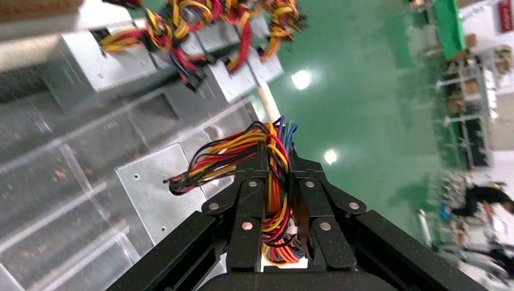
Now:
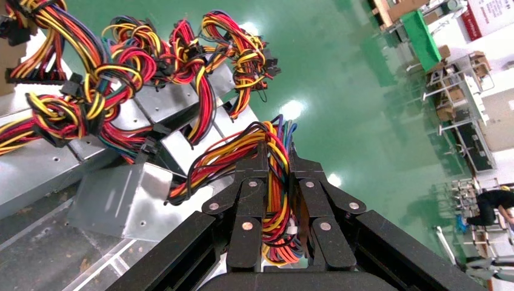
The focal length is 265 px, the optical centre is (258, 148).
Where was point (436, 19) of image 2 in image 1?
[470, 3]
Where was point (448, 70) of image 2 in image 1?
[469, 60]
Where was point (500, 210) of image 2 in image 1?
[484, 204]
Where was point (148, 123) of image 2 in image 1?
[201, 50]
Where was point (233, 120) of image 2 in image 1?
[262, 63]
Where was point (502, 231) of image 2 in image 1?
[481, 224]
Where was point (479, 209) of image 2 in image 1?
[466, 202]
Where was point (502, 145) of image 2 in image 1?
[504, 145]
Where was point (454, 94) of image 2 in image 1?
[469, 87]
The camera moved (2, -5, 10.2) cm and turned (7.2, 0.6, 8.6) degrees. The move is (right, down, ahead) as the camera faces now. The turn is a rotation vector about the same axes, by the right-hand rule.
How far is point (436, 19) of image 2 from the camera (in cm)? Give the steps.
In image 1: (470, 3)
Lens distortion: small
Corrected for the turn = (470, 3) rotated by (-7.2, -0.6, -8.6) degrees = (432, 17)
Parallax in x = 432 − 436 = -4 px, too small to triangulate
Estimated depth ≈ 365.2 cm
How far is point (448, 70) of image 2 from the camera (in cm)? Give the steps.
In image 1: (469, 60)
Lens distortion: small
Corrected for the turn = (469, 60) rotated by (-7.2, -0.6, -8.6) degrees = (444, 68)
Parallax in x = 444 − 448 = -4 px, too small to triangulate
Estimated depth ≈ 408.4 cm
